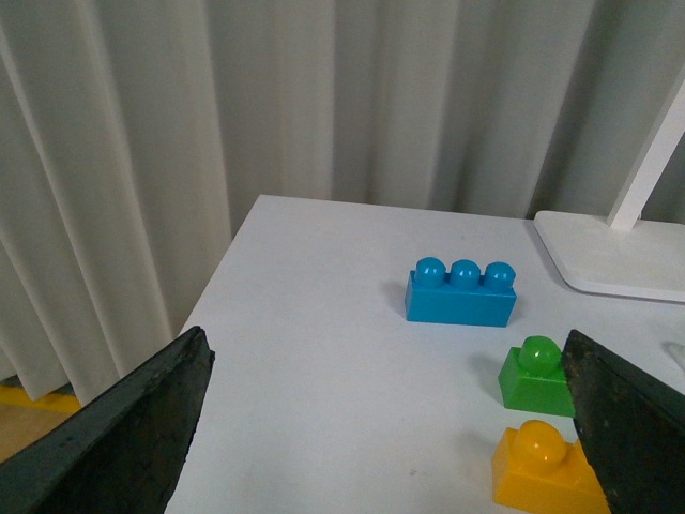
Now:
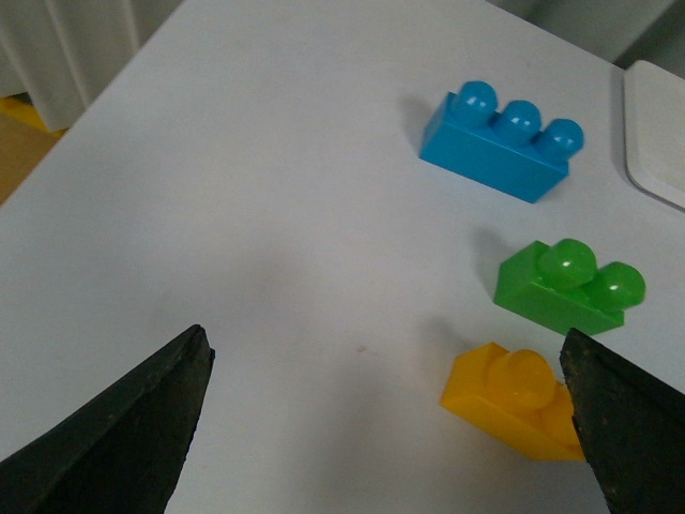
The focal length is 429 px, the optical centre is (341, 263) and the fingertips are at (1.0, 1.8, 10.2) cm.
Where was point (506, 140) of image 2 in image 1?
[462, 288]
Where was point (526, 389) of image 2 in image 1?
[541, 447]
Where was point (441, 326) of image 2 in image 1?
[470, 437]
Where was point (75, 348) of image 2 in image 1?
out of view
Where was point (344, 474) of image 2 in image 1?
out of view
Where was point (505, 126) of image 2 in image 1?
[457, 280]
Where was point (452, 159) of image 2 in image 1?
[431, 314]
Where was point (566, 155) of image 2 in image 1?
[508, 284]
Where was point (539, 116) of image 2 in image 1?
[477, 265]
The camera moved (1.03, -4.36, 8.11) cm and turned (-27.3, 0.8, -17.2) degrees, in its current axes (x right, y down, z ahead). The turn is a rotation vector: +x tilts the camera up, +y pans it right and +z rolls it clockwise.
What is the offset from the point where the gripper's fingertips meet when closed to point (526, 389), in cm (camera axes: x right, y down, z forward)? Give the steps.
Same point in image 1: (541, 447)
Lens distortion: small
Corrected for the turn = (541, 447) rotated by (27.3, -0.8, 17.2) degrees = (486, 278)
Disparity in y = 278 − 389 = -111 px
Pixels from centre = 278 − 263 = 15 px
Depth = (focal length × move down − pixels from centre × move ahead) ÷ disparity = (429 × (-4.36) − 15 × 8.11) ÷ (-111) = (-1870.44 − 121.65) ÷ (-111) = -1992.09 ÷ (-111) = 17.9 cm
Right of the camera = (x − centre x) × depth ÷ focal length = (526 − 341) × 17.9 ÷ 429 = 7.7 cm
Down from the camera = (y − centre y) × depth ÷ focal length = (389 − 263) × 17.9 ÷ 429 = 5.3 cm
From the fingertips = (right, down, depth) − fingertips = (7.7, 5.3, 17.9) − (1.0, 1.8, 10.2) = (6.7, 3.5, 7.7) cm
Between the fingers? no
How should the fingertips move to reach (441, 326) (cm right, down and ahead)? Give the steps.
Same point in image 1: (470, 437)
Lens distortion: small
Corrected for the turn = (470, 437) rotated by (27.3, -0.8, 17.2) degrees = (430, 253)
Disparity in y = 253 − 326 = -73 px
Pixels from centre = 253 − 263 = -10 px
Depth = (focal length × move down − pixels from centre × move ahead) ÷ disparity = (429 × (-4.36) − (-10) × 8.11) ÷ (-73) = (-1870.44 − (-81.1)) ÷ (-73) = -1789.34 ÷ (-73) = 24.5 cm
Right of the camera = (x − centre x) × depth ÷ focal length = (441 − 341) × 24.5 ÷ 429 = 5.7 cm
Down from the camera = (y − centre y) × depth ÷ focal length = (326 − 263) × 24.5 ÷ 429 = 3.6 cm
From the fingertips = (right, down, depth) − fingertips = (5.7, 3.6, 24.5) − (1.0, 1.8, 10.2) = (4.7, 1.8, 14.3) cm
Between the fingers? no
